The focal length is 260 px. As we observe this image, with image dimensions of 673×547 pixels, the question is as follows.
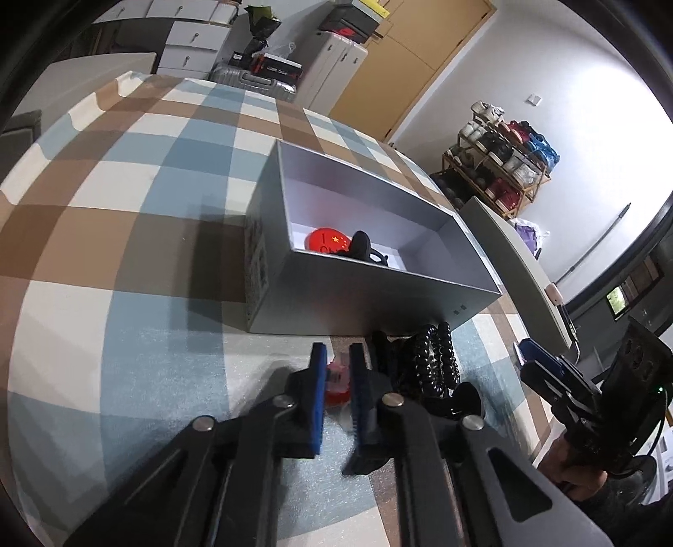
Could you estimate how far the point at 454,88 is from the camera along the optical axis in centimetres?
162.6

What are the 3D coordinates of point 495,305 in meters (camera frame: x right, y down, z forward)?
(0.237, 0.026, 0.336)

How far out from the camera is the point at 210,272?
5.42 inches

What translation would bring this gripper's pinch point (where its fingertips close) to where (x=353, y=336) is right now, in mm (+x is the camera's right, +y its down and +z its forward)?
(11, -3, 34)

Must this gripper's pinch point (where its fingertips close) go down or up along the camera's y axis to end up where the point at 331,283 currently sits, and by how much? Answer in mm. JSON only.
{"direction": "up", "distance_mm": 37}

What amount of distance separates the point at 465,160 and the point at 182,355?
1.844 m

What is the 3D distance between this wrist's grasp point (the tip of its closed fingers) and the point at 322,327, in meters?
0.019

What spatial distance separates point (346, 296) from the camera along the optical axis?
4.71 inches

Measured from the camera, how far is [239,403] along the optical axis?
0.346ft

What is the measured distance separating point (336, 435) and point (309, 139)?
375mm

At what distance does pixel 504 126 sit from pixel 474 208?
1186 mm

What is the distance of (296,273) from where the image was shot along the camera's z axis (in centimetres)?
9.7

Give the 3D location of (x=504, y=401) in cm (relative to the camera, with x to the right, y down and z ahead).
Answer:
(17.6, 11.9, 21.2)

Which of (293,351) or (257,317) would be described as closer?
(257,317)

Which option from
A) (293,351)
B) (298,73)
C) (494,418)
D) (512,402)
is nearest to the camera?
(293,351)

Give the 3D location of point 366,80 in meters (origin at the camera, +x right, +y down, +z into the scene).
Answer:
(0.252, -1.746, 1.658)

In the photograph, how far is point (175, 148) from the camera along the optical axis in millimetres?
182

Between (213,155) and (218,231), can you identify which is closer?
(218,231)

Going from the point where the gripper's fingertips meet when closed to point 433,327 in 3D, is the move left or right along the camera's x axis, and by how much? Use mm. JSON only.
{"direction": "right", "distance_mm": 69}

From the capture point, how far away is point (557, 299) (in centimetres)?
43.6

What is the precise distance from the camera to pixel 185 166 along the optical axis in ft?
0.577

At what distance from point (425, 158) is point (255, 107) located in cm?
206.1

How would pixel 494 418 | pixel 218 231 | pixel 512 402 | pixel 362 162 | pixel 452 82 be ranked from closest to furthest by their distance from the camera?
pixel 218 231 → pixel 494 418 → pixel 512 402 → pixel 362 162 → pixel 452 82

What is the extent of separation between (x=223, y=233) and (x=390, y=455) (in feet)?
0.517

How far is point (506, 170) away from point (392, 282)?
1607mm

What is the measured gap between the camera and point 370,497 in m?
0.103
